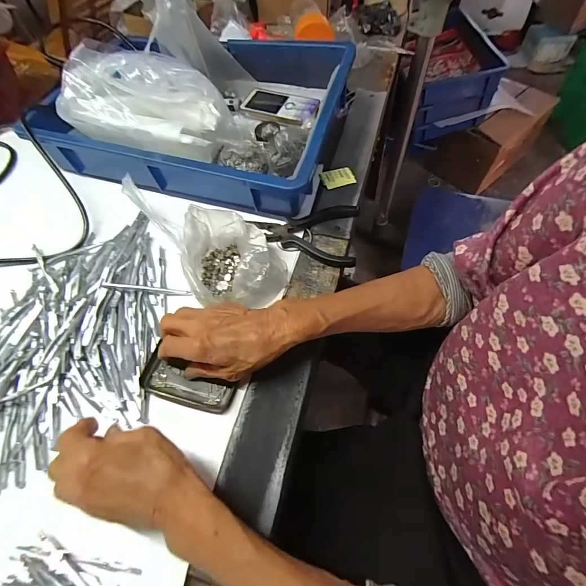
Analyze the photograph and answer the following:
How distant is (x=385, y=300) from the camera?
0.327 m

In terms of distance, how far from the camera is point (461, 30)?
1276 millimetres

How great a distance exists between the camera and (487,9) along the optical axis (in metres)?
1.865

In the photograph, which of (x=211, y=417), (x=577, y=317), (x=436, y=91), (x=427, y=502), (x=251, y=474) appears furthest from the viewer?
(x=436, y=91)

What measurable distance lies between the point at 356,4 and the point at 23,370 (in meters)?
0.952

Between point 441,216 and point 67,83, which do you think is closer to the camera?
point 67,83

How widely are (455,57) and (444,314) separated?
1.275m

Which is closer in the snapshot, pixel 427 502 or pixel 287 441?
pixel 287 441

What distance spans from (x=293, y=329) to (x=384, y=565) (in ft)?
0.788

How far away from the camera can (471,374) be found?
0.294 meters

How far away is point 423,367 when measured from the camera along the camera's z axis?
0.438 metres

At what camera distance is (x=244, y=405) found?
31.7 cm

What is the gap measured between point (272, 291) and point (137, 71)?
327 millimetres

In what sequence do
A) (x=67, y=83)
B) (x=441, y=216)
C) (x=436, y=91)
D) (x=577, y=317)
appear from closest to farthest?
1. (x=577, y=317)
2. (x=67, y=83)
3. (x=436, y=91)
4. (x=441, y=216)

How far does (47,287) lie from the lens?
412 mm

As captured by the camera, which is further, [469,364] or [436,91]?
[436,91]

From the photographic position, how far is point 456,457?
29.6cm

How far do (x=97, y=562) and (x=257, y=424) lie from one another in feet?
0.525

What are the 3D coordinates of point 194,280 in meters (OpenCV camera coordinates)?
(-0.102, -0.013, 0.351)

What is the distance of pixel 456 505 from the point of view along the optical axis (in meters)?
0.289

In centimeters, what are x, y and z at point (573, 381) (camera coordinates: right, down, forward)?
(17.3, 5.4, 20.8)

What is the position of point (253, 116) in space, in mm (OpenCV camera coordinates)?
(-65, -290, 554)

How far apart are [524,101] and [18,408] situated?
72.57 inches
